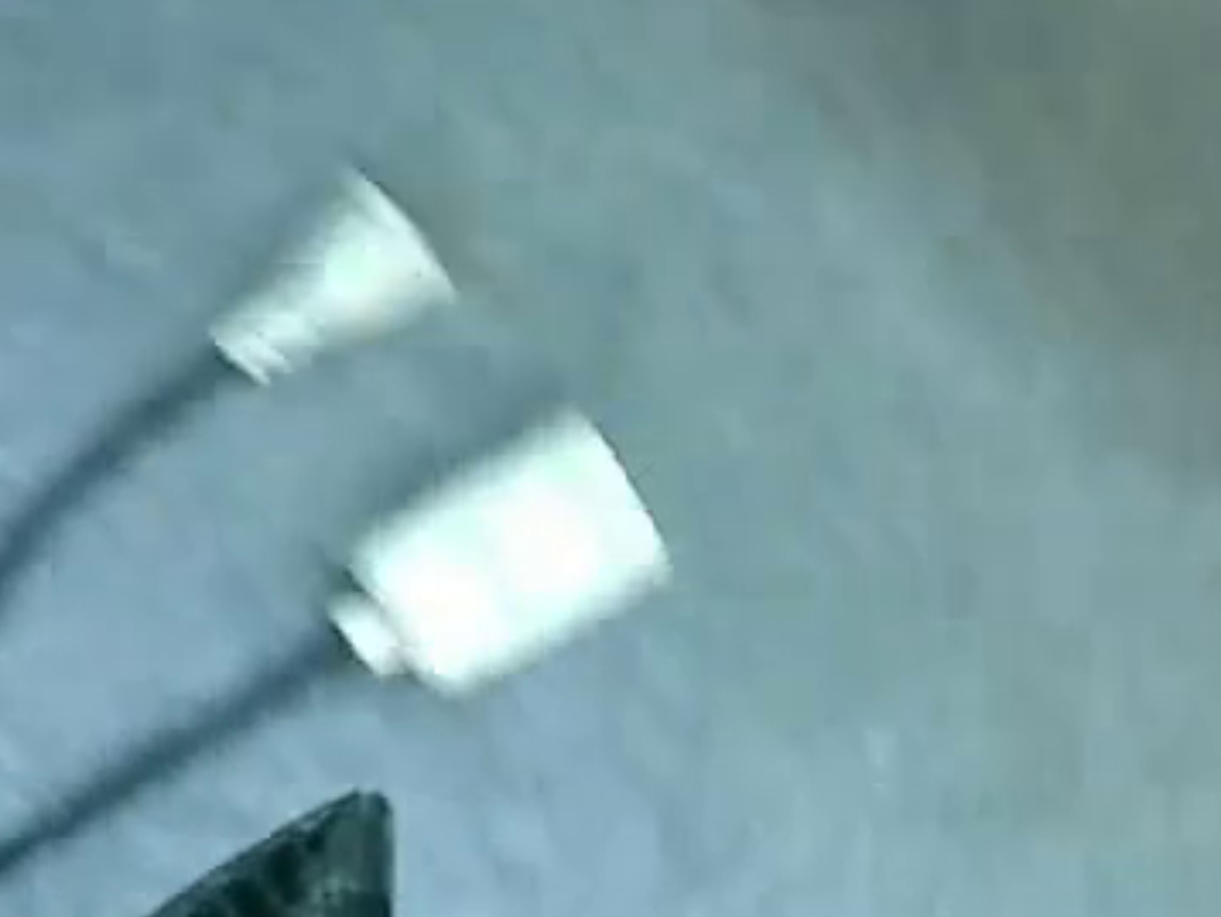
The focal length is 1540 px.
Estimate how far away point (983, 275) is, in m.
0.324
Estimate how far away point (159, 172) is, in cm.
27.4
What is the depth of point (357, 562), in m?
0.284
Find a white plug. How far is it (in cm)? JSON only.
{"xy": [538, 545], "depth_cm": 28.6}
